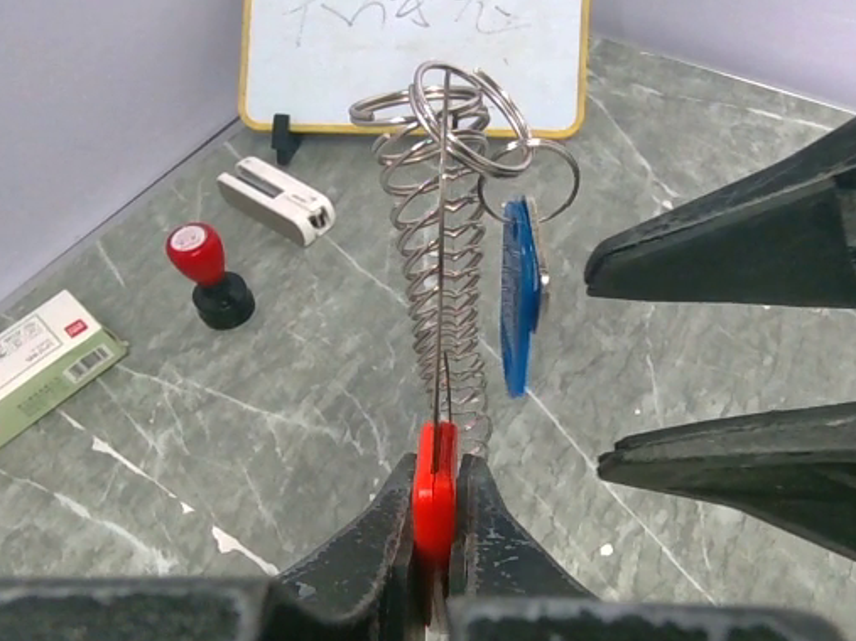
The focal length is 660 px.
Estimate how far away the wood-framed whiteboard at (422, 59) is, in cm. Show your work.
Physical span ≈ 29.7 cm
Opposite edges: (242, 59), (585, 59)
Apparent span = 585 − 242 = 343 px
Depth = focal length × physical span ÷ apparent span = 660 × 29.7 ÷ 343 = 57.1 cm
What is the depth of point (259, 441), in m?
0.435
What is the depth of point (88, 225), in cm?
57.0
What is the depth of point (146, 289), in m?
0.515
